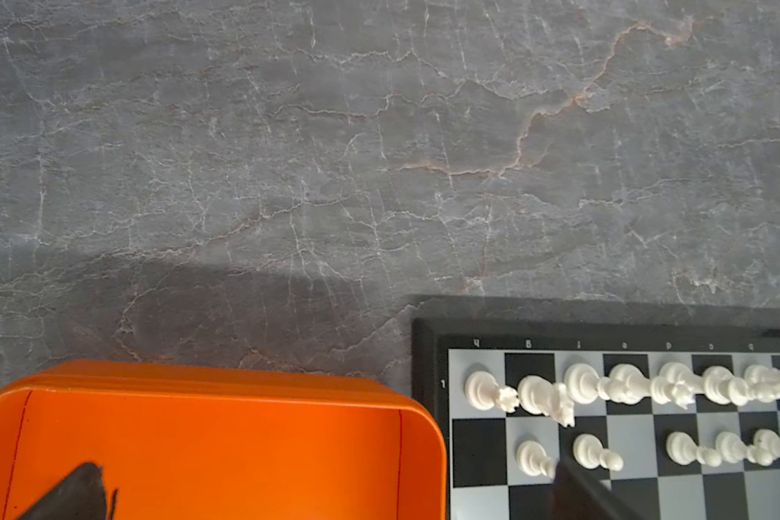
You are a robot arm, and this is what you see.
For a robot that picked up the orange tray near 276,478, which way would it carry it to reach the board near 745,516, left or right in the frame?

right

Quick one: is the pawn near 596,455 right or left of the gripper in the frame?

right

